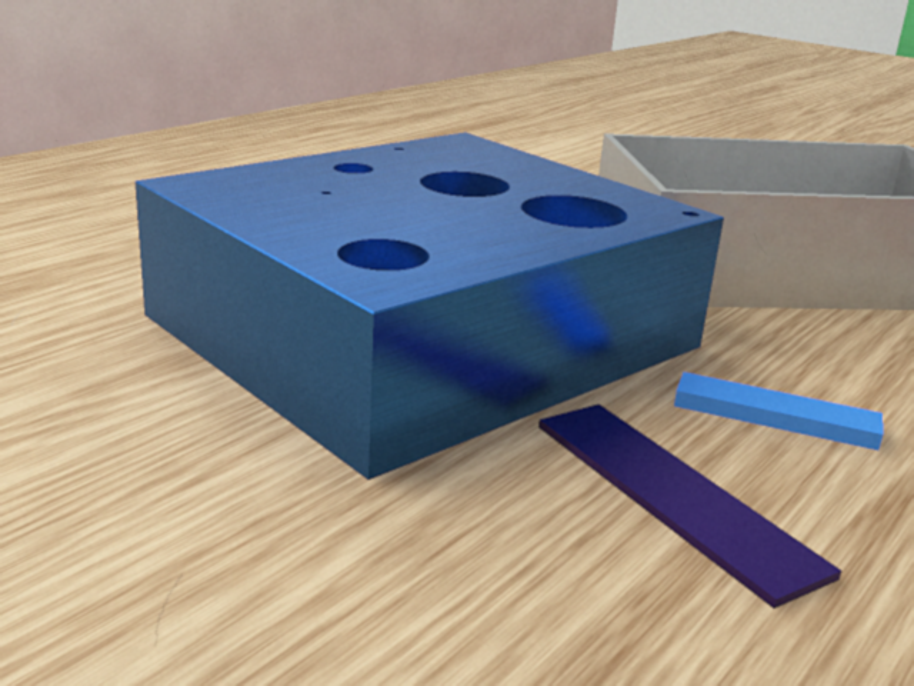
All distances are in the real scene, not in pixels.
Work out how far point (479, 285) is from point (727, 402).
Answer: Approximately 0.11 m.
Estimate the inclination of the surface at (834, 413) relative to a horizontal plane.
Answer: Approximately 0°.
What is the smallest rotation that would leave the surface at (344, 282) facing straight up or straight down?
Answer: Approximately 0°.
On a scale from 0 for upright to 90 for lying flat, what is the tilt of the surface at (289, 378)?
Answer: Approximately 0°.
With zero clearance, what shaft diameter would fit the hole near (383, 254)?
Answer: Approximately 0.03 m.
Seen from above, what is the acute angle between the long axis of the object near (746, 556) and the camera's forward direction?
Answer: Approximately 34°.
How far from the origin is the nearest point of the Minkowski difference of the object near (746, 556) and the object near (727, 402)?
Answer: Approximately 0.03 m.
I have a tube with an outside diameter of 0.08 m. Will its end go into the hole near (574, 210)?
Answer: No.
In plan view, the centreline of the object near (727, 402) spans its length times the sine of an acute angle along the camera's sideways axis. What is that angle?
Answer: Approximately 72°.
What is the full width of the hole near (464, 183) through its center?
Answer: Approximately 0.04 m.
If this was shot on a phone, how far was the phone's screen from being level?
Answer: Approximately 65°.
